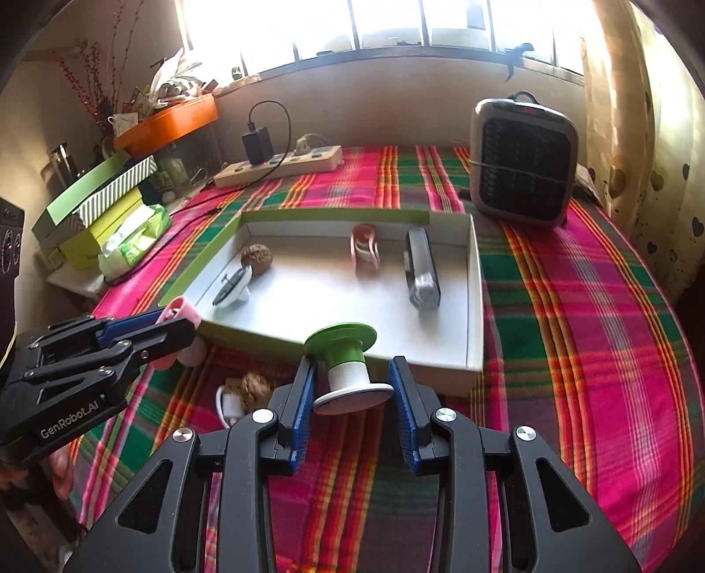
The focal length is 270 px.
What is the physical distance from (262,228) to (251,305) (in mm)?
105

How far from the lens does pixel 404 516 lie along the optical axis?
0.102m

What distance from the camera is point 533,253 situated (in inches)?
8.54

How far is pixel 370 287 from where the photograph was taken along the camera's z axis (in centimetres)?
21.4

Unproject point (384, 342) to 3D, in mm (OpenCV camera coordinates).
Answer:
(23, 31, 178)

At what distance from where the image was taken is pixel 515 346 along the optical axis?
0.521 feet

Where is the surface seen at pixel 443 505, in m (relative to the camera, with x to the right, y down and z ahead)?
(0.023, 0.052, 0.049)

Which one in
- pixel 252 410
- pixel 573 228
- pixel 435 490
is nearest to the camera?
pixel 435 490

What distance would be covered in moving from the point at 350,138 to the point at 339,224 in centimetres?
38.0

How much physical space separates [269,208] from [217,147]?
0.408 metres

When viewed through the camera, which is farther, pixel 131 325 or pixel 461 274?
pixel 461 274

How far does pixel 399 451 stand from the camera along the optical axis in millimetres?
129

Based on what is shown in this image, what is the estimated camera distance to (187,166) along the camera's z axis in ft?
1.634

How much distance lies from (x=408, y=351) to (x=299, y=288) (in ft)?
0.349

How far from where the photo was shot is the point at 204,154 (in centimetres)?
53.5

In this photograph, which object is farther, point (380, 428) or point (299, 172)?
point (299, 172)

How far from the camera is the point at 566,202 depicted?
199 millimetres
